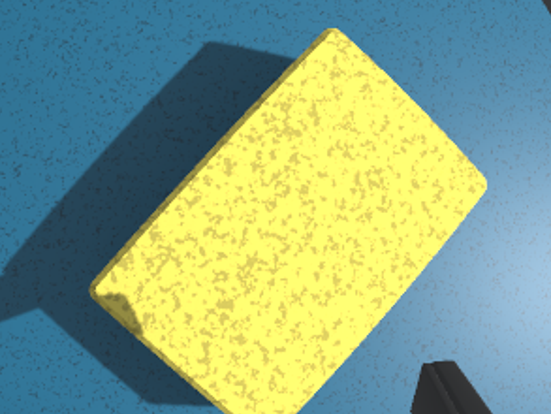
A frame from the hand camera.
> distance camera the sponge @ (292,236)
~6.3 inches
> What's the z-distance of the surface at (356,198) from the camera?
~6.5 inches
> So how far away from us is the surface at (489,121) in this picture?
~8.5 inches
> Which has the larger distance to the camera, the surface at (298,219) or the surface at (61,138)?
The surface at (61,138)
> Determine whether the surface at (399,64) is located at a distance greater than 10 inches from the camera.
No
